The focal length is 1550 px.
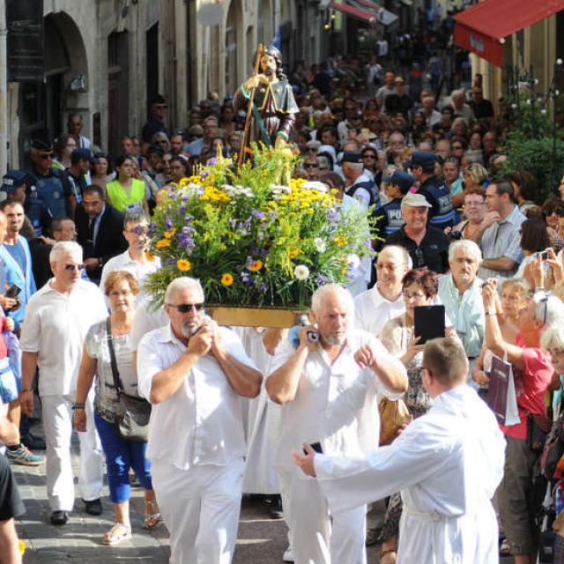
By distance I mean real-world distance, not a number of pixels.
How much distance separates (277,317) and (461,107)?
1866 cm

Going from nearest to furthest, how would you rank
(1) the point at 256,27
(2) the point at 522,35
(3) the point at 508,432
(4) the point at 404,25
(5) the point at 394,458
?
1. (5) the point at 394,458
2. (3) the point at 508,432
3. (2) the point at 522,35
4. (1) the point at 256,27
5. (4) the point at 404,25

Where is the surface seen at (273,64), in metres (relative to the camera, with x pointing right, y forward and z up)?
(-0.06, 10.95, 1.54)

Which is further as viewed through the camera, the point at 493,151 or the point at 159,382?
the point at 493,151

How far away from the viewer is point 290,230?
859cm

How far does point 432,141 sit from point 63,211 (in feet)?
24.9

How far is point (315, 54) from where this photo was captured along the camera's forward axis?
178 ft

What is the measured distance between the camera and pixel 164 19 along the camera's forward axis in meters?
30.4

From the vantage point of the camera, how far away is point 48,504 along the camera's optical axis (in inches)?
415

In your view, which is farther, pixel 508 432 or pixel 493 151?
pixel 493 151

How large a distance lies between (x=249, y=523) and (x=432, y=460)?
138 inches

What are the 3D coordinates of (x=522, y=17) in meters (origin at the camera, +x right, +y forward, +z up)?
(3.12, 20.14, 3.45)

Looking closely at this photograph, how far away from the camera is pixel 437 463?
6.96m

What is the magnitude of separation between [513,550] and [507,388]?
1.06m

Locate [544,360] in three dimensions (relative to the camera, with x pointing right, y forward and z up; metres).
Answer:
(1.48, 8.73, -0.45)

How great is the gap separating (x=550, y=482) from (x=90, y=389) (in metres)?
3.21

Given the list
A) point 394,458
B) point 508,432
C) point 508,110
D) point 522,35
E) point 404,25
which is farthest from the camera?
point 404,25

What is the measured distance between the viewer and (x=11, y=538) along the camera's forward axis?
695cm

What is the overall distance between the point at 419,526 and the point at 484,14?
613 inches

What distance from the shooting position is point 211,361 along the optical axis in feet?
26.6

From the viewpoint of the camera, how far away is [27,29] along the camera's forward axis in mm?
18188

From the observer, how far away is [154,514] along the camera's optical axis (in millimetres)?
10016

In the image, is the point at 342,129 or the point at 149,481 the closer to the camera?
the point at 149,481
